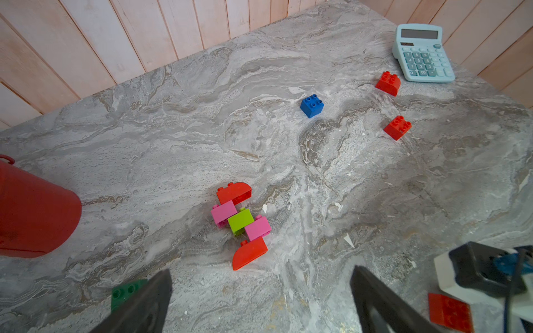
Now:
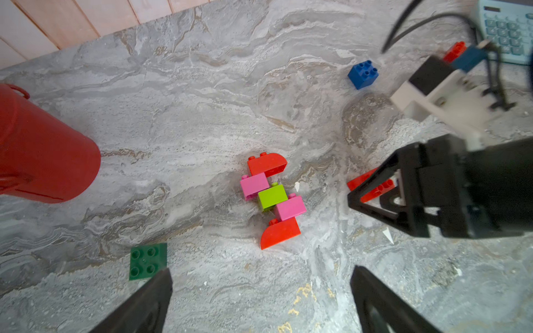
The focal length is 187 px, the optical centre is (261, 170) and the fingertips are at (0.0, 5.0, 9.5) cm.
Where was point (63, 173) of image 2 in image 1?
[45, 226]
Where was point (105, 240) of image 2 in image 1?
[86, 286]
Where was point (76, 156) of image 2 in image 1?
[57, 208]
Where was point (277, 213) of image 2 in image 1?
[247, 235]
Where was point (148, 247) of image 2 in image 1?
[129, 285]
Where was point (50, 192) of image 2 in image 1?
[32, 246]
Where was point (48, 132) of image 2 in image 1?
[31, 191]
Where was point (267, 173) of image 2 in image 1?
[236, 200]
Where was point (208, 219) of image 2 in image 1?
[185, 250]
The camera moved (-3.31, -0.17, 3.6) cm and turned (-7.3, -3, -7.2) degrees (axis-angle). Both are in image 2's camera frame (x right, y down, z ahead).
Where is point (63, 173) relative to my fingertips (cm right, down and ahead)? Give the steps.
In image 1: (45, 226)
Lens distortion: small
With the camera's turn undone = (45, 226) rotated by (7.3, 3, 7.2) degrees = (67, 174)
Disparity in x = 67 - 63 = 4 px, too small to triangulate
Depth by eye ≈ 21.1 cm
Right of the camera ≈ -22.4 cm
Down from the camera ≈ 0.2 cm
From the fingertips = (right, down, depth) - fingertips = (-22.4, 0.2, 21.1) - (0.0, 5.0, 9.5) = (-22.4, -4.8, 11.6) cm
Is that point where the fingertips would close? no
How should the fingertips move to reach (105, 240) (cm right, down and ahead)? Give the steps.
In image 1: (86, 286)
Lens distortion: small
With the camera's turn undone = (86, 286) rotated by (7.3, 3, 7.2) degrees = (103, 232)
Disparity in y = 232 - 240 = -8 px, too small to triangulate
Depth by eye ≈ 22.4 cm
Right of the camera ≈ -18.8 cm
Down from the camera ≈ 7.9 cm
From the fingertips = (right, down, depth) - fingertips = (-18.8, 7.9, 22.4) - (0.0, 5.0, 9.5) = (-18.8, 2.9, 12.9) cm
Is that point where the fingertips would close? no
